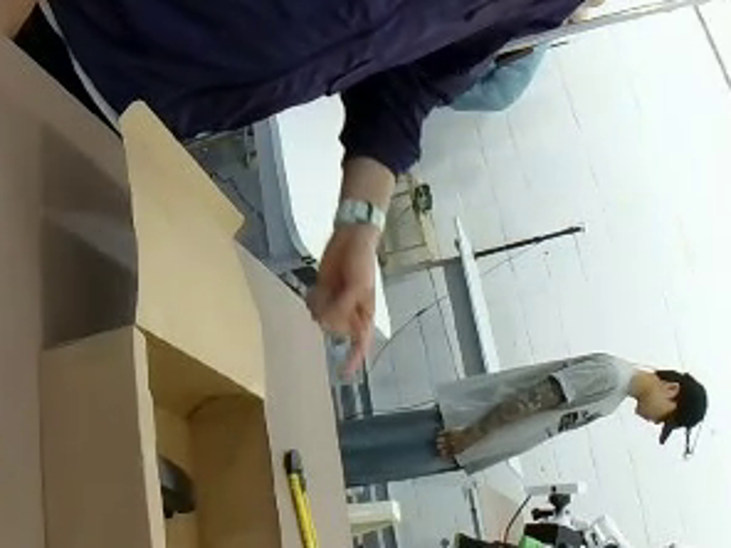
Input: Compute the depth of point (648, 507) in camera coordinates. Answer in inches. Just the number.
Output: 158.6
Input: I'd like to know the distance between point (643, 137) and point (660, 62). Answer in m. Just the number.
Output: 0.498
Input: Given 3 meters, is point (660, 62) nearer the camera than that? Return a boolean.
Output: false
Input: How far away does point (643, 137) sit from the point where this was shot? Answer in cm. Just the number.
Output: 472.4
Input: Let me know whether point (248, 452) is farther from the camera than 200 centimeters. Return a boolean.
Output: false
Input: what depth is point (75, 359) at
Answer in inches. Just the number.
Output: 24.4
